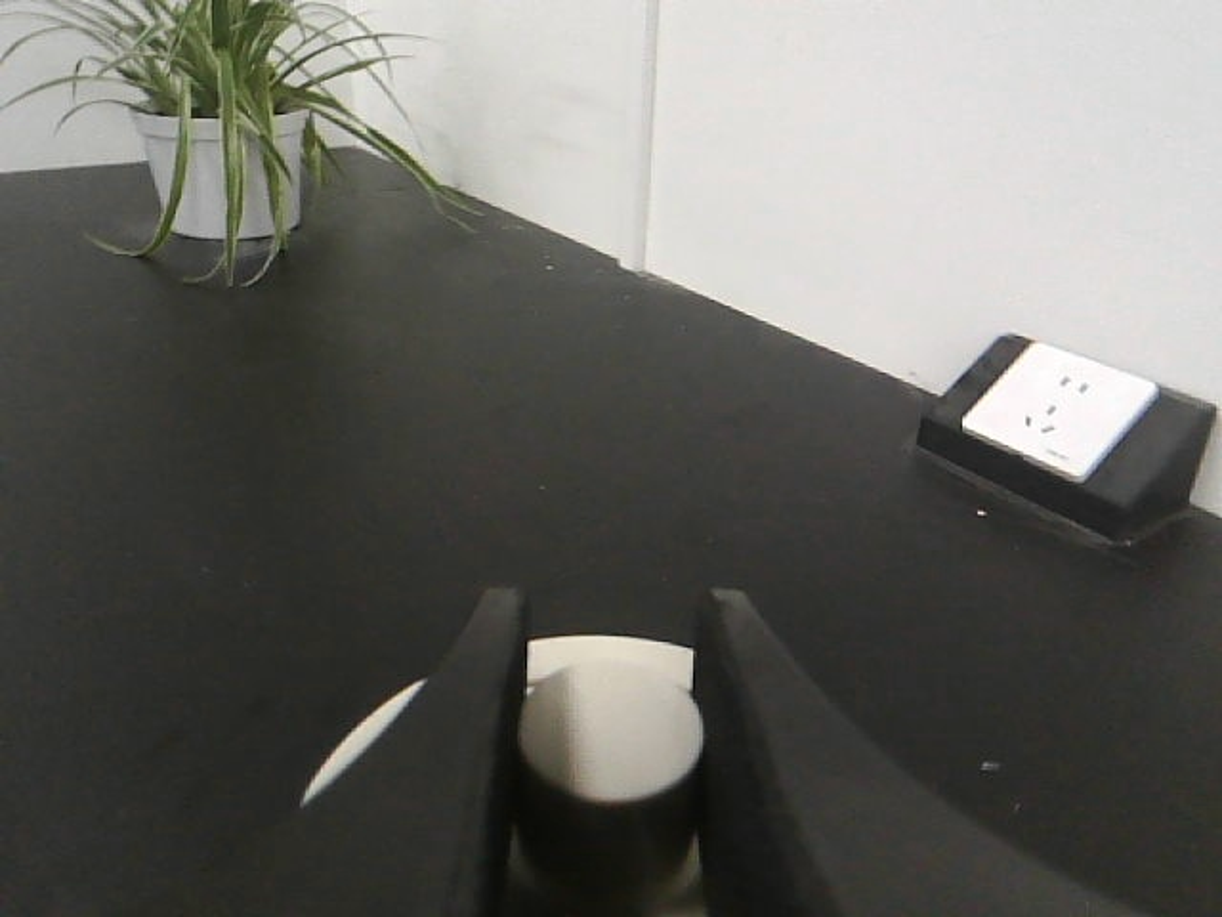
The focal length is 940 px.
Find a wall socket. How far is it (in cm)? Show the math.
Position in the image: (1058, 409)
Edge pixels: (998, 378), (1122, 437)
Size in the image = √((1122 - 998)² + (437 - 378)²) = 137 px
True size ≈ 8.8 cm
Distance from the camera = focal length · true size / size in the image = 940 · 8.8 / 137 = 60.4 cm
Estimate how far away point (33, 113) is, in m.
1.246
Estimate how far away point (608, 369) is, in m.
0.758
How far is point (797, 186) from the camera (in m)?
0.812
